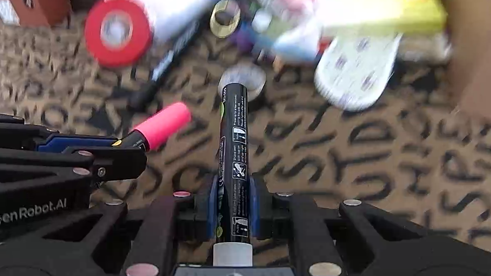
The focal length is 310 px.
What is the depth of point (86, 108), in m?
0.284
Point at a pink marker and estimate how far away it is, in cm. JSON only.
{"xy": [148, 135], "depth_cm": 19.4}
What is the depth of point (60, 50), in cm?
36.8
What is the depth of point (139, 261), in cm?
5.9
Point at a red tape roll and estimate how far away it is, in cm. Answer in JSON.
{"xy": [118, 33], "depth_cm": 31.0}
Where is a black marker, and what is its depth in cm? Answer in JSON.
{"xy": [139, 99], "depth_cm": 26.6}
